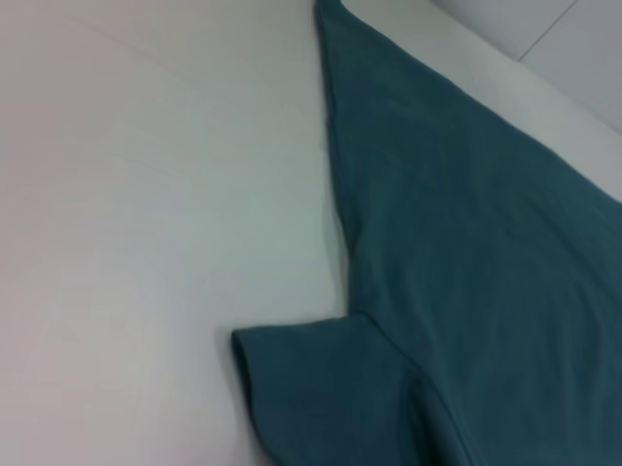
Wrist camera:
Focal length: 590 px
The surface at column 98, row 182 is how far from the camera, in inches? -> 10.3 in, roughly.
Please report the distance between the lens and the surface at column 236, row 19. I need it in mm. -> 454 mm.
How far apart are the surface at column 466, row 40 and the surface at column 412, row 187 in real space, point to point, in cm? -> My estimate is 51.7 cm.
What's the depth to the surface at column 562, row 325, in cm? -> Somewhere near 43.9 cm.
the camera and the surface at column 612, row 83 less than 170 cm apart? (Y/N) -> Y.
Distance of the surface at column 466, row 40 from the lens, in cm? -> 86.7 cm or so.
